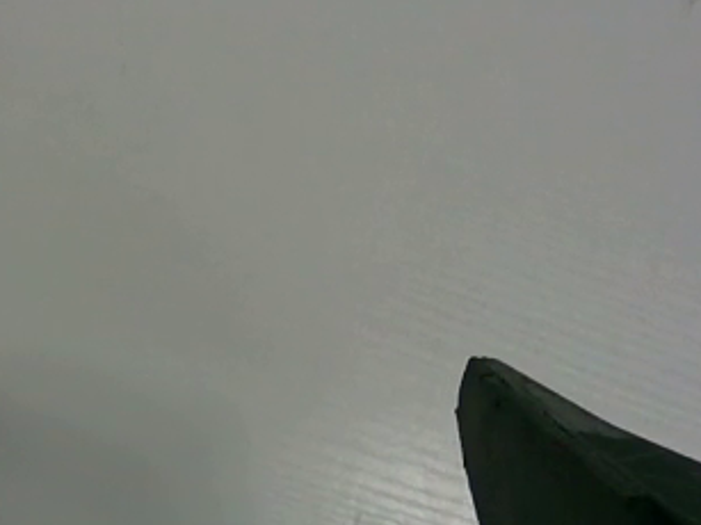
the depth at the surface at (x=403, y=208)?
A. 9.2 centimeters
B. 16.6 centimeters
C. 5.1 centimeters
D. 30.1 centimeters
D
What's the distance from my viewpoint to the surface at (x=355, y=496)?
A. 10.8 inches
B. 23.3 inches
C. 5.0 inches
A
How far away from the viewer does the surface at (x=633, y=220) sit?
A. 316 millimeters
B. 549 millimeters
A
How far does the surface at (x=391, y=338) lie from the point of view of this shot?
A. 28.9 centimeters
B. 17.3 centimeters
A
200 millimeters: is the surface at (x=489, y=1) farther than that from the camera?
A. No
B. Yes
B
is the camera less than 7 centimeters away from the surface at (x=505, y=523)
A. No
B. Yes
A
